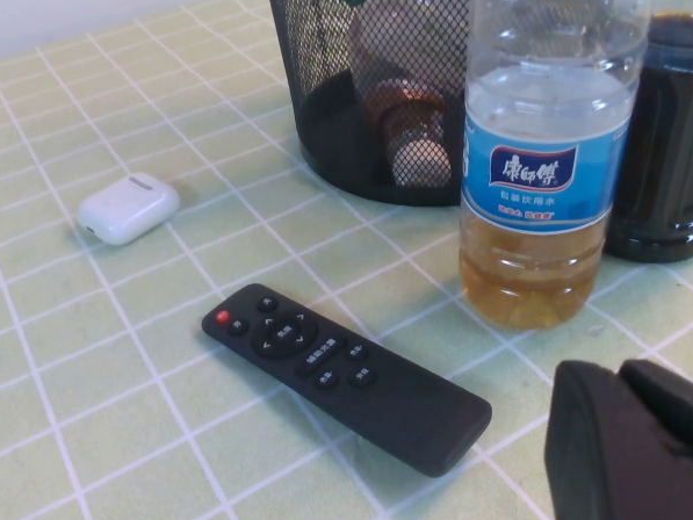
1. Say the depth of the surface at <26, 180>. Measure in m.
It's about 0.484 m away.
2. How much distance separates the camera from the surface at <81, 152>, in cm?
50.8 cm or so.
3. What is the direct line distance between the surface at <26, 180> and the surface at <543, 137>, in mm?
Best guess: 368 mm.
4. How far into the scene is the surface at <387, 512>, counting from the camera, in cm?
About 27.0 cm.
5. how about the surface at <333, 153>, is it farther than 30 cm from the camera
Yes
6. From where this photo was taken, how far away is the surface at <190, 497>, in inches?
11.1 in, roughly.
